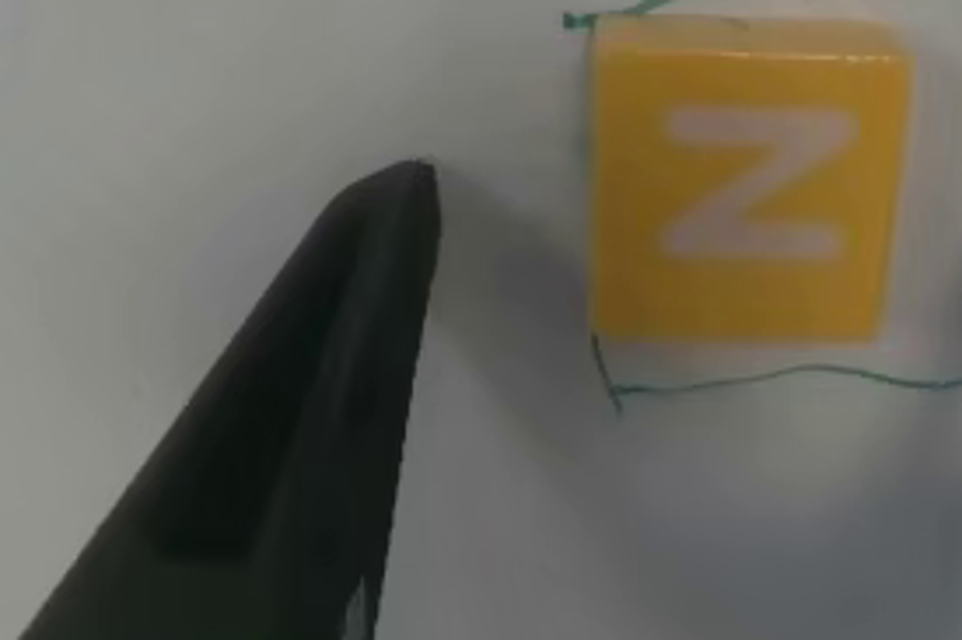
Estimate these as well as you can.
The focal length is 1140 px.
need width of the block at (750, 110)
Roughly is fine.
=> 31 mm.
Compute the depth of the block at (750, 110) in camera coordinates. Roughly is fine.
=> 112 mm.
